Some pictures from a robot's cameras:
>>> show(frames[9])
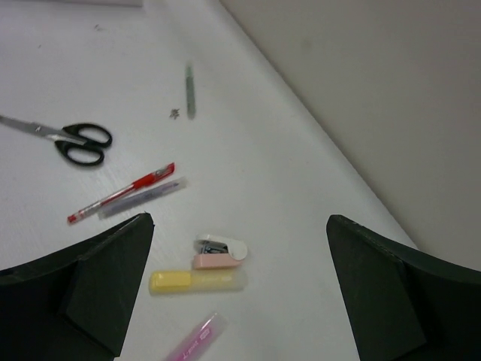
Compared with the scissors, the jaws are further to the right in the image.
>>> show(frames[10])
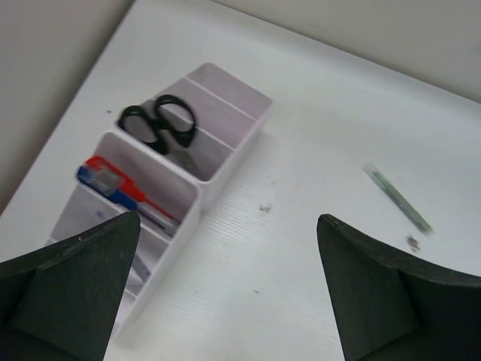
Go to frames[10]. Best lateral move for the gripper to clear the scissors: right.
